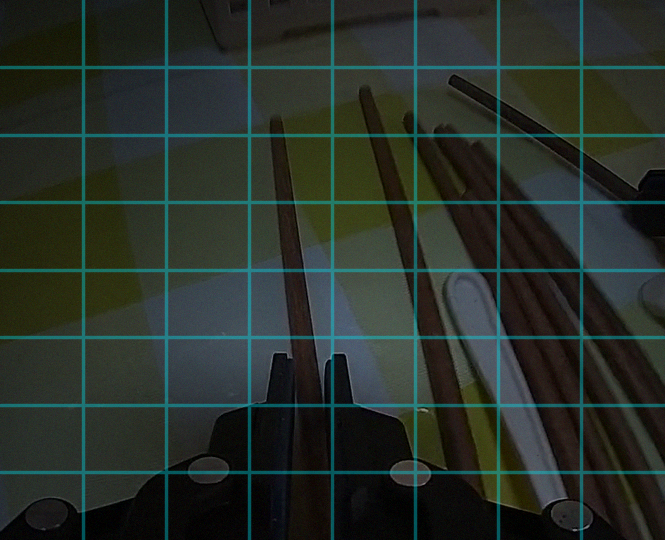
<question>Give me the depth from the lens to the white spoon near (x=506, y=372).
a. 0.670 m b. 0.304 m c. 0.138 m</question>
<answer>c.</answer>
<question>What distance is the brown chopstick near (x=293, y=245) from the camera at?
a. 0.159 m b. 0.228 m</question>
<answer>a.</answer>
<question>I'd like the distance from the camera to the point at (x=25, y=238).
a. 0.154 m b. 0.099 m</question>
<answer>a.</answer>
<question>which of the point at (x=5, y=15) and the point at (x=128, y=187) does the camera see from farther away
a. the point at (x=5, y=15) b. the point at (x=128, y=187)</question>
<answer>a.</answer>
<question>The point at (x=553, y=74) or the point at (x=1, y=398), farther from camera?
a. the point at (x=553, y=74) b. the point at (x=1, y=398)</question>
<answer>a.</answer>
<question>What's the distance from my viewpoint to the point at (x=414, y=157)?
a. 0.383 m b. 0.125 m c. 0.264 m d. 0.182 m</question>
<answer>d.</answer>
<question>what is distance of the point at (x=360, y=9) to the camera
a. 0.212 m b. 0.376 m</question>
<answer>a.</answer>
